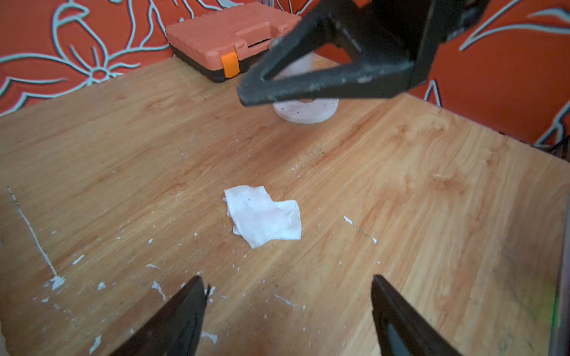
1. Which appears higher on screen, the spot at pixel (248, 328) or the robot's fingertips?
the robot's fingertips
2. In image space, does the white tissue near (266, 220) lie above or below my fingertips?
above
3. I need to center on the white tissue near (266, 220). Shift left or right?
left
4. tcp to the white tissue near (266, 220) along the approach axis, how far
117 mm
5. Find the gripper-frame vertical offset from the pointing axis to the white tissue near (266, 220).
60 mm down
